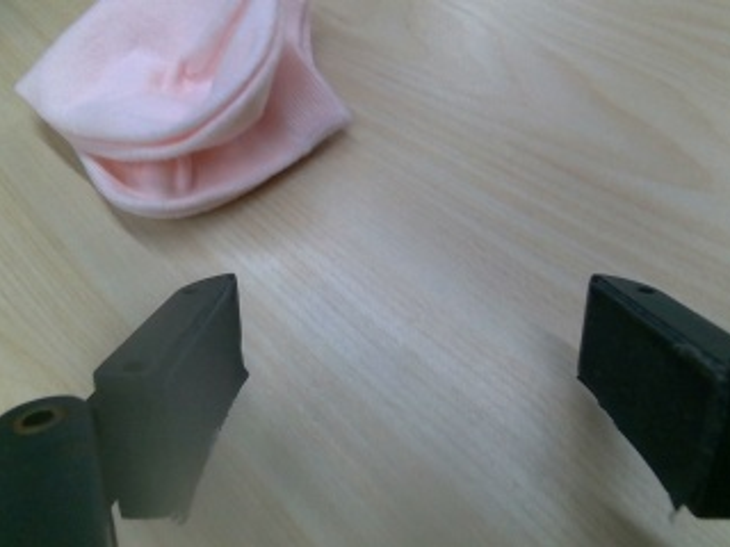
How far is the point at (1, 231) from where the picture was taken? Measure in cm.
16

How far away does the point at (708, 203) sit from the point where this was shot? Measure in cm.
13

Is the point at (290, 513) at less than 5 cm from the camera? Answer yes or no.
no

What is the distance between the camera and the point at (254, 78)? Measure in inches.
5

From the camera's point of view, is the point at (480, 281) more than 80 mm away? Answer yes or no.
yes

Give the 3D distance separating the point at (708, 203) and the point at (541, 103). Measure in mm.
55

